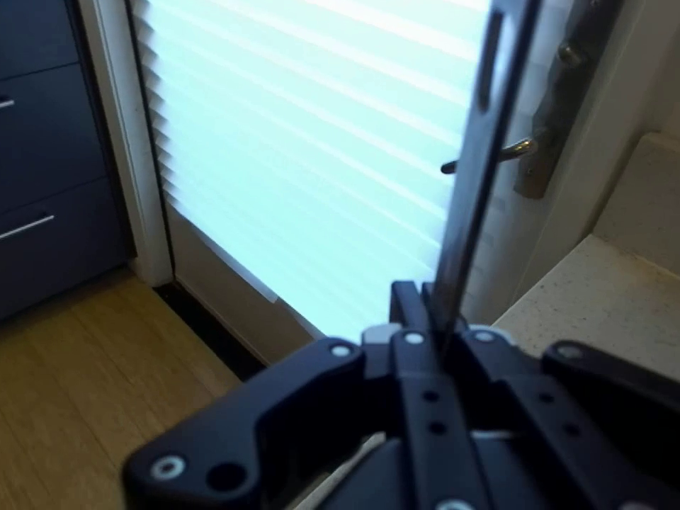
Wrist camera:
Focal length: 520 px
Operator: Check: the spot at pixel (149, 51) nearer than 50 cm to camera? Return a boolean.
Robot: False
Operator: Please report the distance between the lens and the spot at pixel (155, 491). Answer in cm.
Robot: Depth: 7.8 cm.
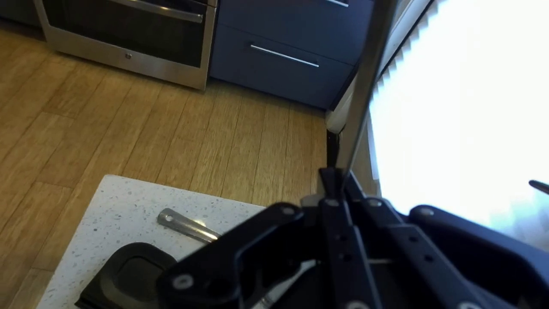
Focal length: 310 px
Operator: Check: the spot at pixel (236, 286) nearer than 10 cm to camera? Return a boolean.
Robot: True
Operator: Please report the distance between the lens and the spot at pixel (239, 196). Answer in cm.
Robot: Depth: 138.1 cm.
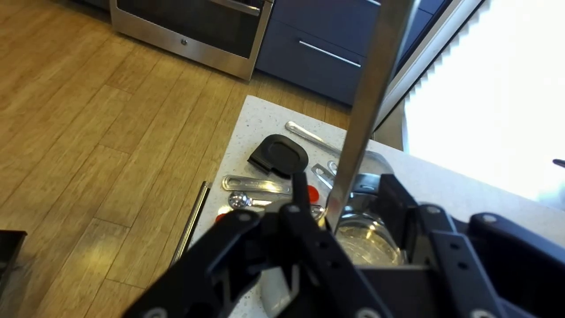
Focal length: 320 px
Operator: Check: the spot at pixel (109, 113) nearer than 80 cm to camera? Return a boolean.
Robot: False
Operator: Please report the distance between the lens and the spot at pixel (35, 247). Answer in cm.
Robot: Depth: 104.8 cm.
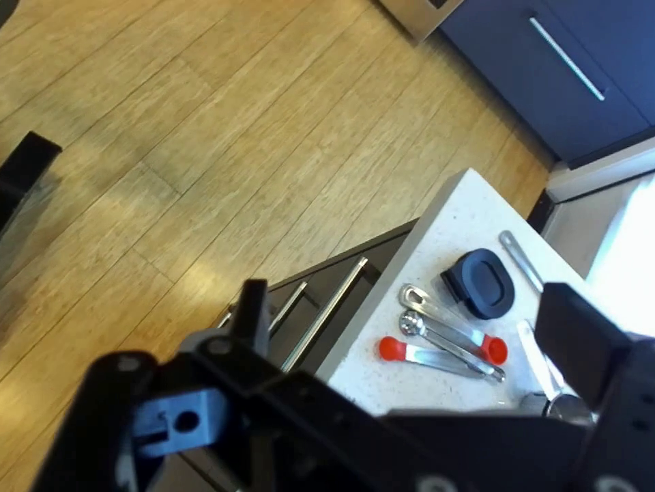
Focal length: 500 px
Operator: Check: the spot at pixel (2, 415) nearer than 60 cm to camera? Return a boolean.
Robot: False
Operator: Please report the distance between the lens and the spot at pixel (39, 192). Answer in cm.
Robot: Depth: 113.5 cm.
